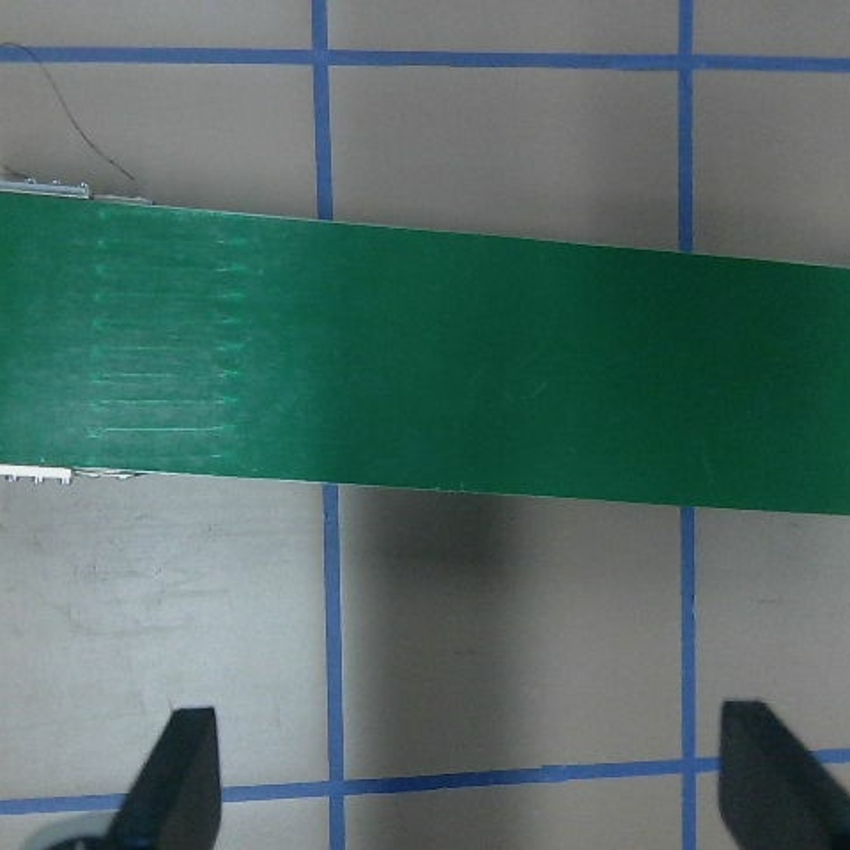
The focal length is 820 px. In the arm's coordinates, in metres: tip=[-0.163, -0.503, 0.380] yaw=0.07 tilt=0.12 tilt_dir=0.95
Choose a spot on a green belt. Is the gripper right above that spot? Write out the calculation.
Green belt: pixel (119, 335)
Where the gripper would land: (374, 506)
Error right in the picture ≈ -0.145 m
Error up in the picture ≈ 0.105 m
Picture right, in the arm's axes = (cos(yaw), sin(yaw)) = (cos(0.07), sin(0.07)) = (0.998, 0.070)
Picture up, in the arm's axes = (-sin(yaw), cos(yaw)) = (-0.070, 0.998)
Move = error right × picture right + error up × picture up = -0.145 × (0.998, 0.070) + 0.105 × (-0.070, 0.998) = (-0.152, 0.095) m
Goal = tip + move = (-0.163, -0.503) + (-0.152, 0.095) = (-0.315, -0.408) m
Distance to move = √((-0.152)² + 0.095²) = 0.179 m
Lined up (within 0.02 m)? 0.179 ≥ 0.02, so no
